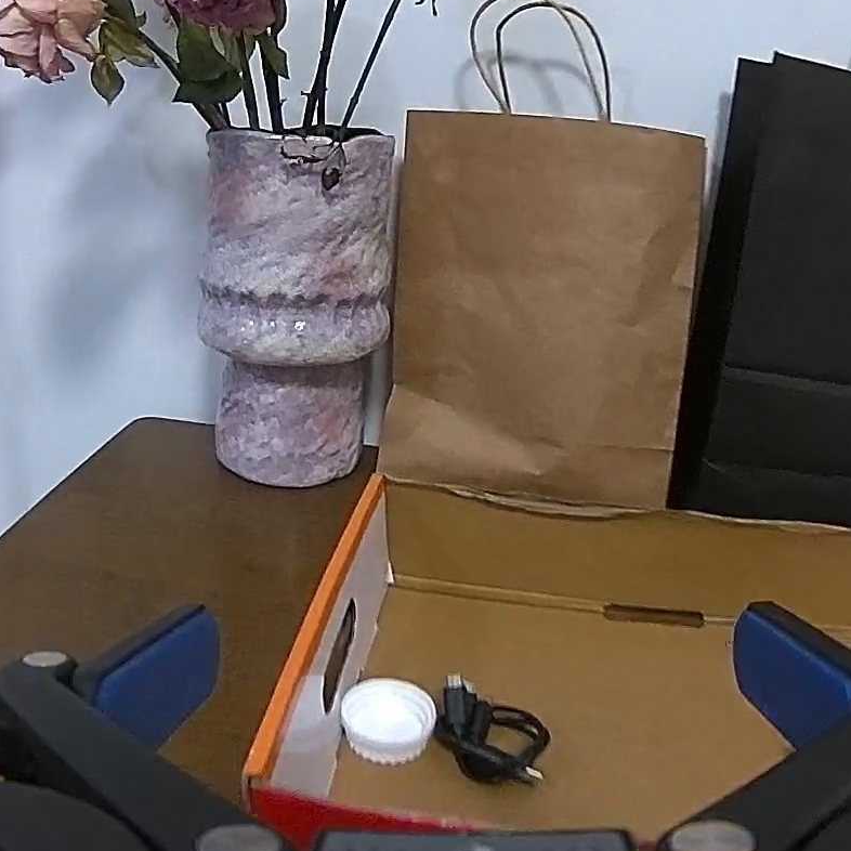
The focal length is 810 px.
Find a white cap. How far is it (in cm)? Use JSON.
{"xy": [389, 717], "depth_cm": 32.9}
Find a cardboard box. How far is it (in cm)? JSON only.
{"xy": [588, 618], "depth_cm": 43.9}
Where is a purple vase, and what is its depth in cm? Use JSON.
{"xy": [299, 213], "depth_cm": 46.9}
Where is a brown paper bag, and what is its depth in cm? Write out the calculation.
Position in the image: (546, 237)
Edges: (400, 232), (695, 261)
Size in the image = √((695 - 400)² + (261 - 232)²) = 296 px
Physical size ≈ 20.3 cm
Distance from the camera = focal length · physical size / size in the image = 810 · 20.3 / 296 = 55.6 cm
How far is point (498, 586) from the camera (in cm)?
44.7
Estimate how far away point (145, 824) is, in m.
0.060
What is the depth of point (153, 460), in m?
0.560
